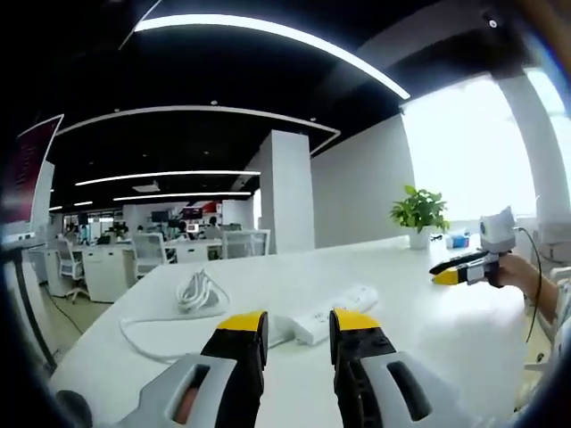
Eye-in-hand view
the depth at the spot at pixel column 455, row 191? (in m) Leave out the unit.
1.617
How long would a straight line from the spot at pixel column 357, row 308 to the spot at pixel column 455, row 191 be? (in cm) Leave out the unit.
230.3
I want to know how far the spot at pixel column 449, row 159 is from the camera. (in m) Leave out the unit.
1.623
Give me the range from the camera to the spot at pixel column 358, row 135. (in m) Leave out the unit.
2.880
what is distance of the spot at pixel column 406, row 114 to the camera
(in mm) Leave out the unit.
2048
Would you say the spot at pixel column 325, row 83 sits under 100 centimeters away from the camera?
no
